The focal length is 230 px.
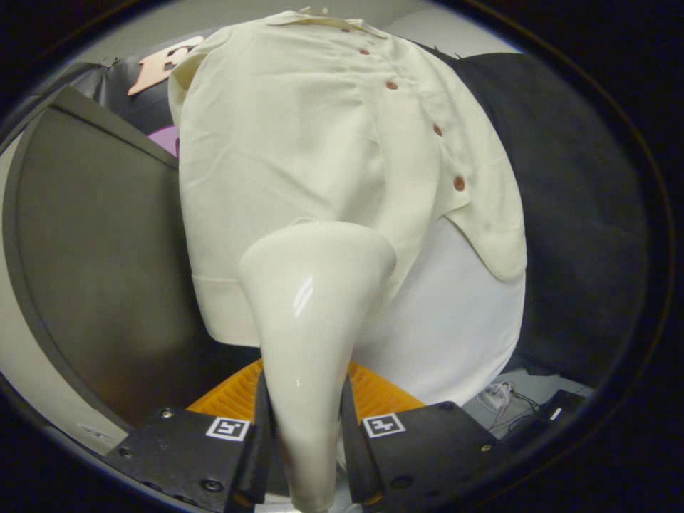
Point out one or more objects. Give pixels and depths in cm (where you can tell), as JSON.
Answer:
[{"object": "cream button-up shirt", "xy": [302, 142], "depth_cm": 17.5}, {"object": "white underlayer", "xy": [452, 320], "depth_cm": 25.0}, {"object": "dark grey panel", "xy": [95, 263]}, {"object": "glossy white garment steamer", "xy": [309, 306]}]

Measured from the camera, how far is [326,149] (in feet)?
0.593

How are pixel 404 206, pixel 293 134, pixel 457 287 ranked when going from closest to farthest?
pixel 293 134 < pixel 404 206 < pixel 457 287

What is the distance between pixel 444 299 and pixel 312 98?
0.915 feet

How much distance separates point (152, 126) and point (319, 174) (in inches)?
23.45

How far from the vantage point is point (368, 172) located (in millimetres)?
191

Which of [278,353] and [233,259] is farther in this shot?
[233,259]

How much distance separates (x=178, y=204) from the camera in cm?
15.6

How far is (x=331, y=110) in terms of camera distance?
18.2 centimetres

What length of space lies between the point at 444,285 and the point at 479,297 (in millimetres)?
78

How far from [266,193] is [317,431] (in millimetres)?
182

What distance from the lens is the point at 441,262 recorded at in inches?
9.71

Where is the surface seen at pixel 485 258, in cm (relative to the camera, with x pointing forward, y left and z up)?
(26.9, -19.2, -0.1)

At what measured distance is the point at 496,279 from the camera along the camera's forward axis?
11.26 inches

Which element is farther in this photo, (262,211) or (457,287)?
(457,287)

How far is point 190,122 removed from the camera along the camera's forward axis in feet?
0.475

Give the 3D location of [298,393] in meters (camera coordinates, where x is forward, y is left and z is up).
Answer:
(0.093, 0.018, -0.076)

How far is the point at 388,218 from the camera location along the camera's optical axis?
0.202 m
